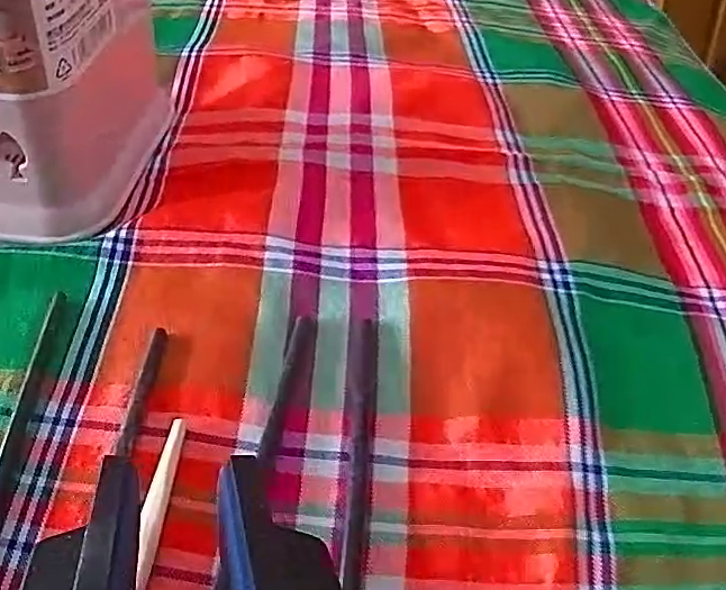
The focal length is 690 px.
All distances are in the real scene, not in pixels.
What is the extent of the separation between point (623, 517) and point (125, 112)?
0.659 feet

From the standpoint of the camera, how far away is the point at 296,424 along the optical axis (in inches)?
6.68

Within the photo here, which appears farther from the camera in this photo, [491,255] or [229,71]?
[229,71]

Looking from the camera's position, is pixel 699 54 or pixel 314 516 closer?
pixel 314 516

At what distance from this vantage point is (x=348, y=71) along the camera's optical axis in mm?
298

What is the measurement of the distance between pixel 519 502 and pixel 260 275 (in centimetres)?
9.9

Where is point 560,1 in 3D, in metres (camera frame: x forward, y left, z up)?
(0.393, -0.132, 0.177)

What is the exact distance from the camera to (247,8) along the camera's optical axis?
34.7cm

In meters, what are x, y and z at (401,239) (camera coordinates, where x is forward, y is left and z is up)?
(0.220, -0.013, 0.017)

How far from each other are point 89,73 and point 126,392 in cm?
9.9

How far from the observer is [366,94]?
283 millimetres

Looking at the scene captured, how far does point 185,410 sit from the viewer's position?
0.555 feet

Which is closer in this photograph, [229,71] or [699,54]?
[229,71]

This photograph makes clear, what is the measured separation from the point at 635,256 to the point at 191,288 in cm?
14.8

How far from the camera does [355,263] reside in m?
0.21

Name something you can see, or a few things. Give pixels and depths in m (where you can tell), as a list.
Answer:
- pale wooden chopstick [157, 508]
- desk [571, 272]: 0.215 m

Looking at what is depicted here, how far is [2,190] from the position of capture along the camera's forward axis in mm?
201

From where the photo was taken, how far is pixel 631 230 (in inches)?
9.25
